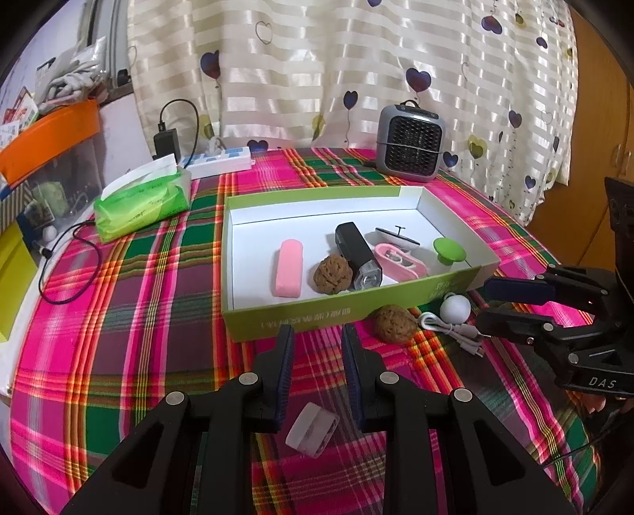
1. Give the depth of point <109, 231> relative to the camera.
21.5 cm
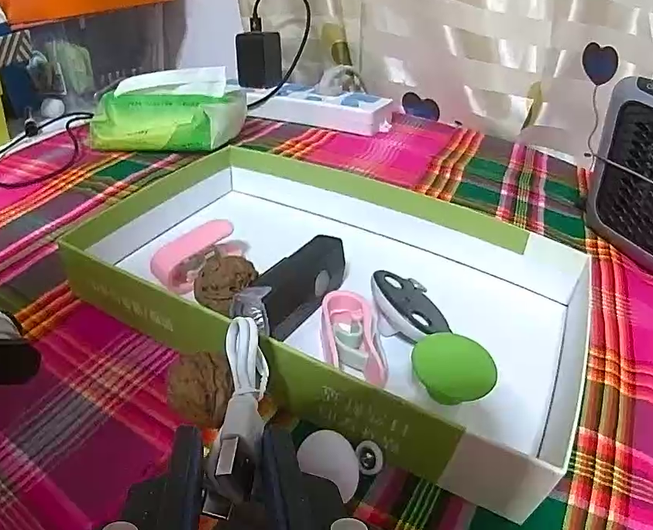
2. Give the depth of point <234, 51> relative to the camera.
62.9 cm
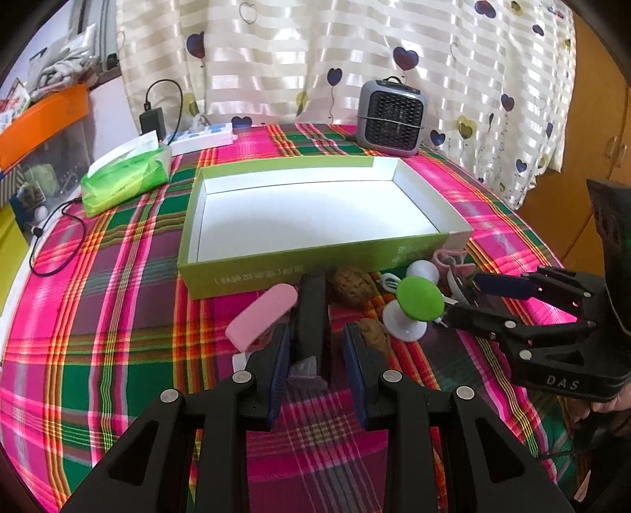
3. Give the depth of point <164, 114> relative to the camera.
35.8 cm
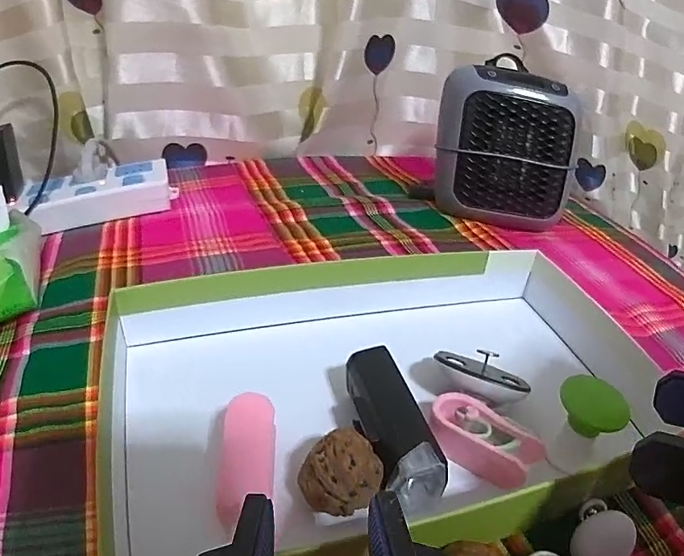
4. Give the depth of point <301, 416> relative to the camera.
20.5 cm
